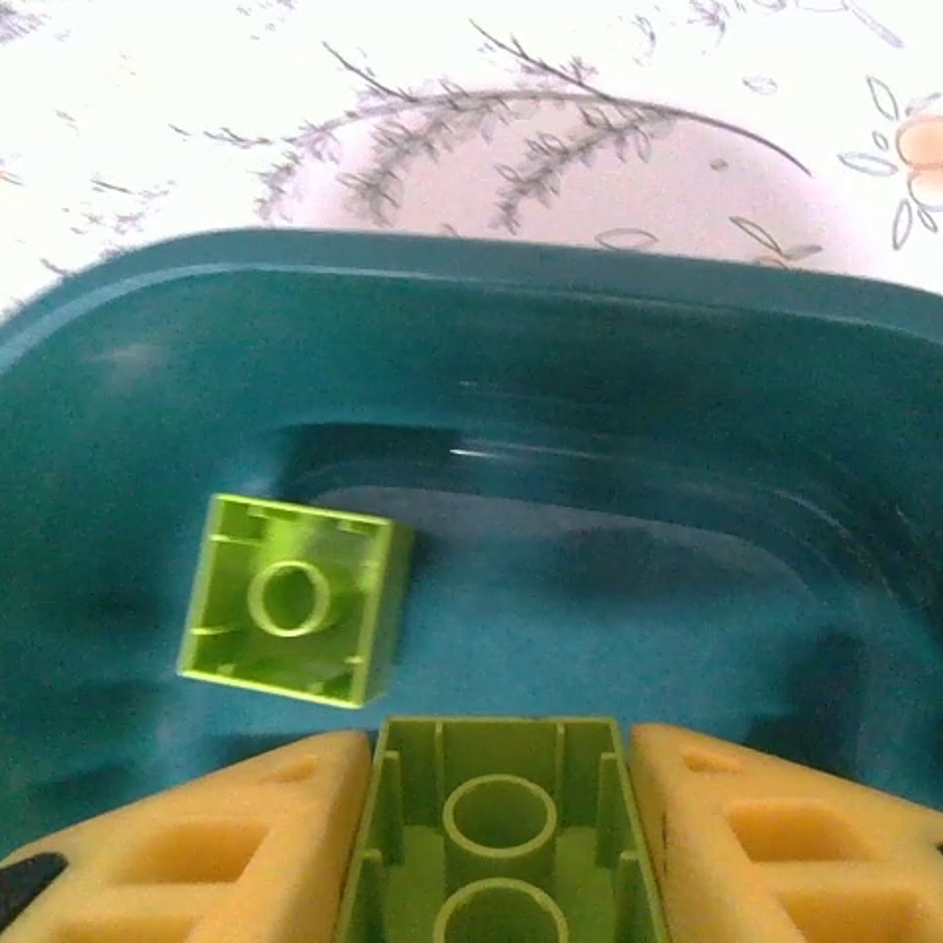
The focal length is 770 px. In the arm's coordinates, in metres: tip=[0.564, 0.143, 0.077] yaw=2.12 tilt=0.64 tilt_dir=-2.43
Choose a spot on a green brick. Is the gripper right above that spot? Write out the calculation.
Green brick: at (499, 828)
Where the gripper would land: (496, 763)
Offset right in the picture ≈ 0.000 m
Offset up in the picture ≈ -0.007 m
Picture right, in the arm's axes = (cos(yaw), sin(yaw)) = (cos(2.12), sin(2.12)) = (-0.522, 0.853)
Picture up, in the arm's axes = (-sin(yaw), cos(yaw)) = (-0.853, -0.522)
Move = offset right * picture right + offset up * picture up = 0.000 * (-0.522, 0.853) + (-0.007) * (-0.853, -0.522) = (0.006, 0.004) m
Target = tip + move = (0.564, 0.143) + (0.006, 0.004) = (0.570, 0.147) m
Length of the move = sqrt(0.006^2 + 0.004^2) = 0.007 m
Lined up (within 0.02 m)? 0.007 < 0.02, so yes
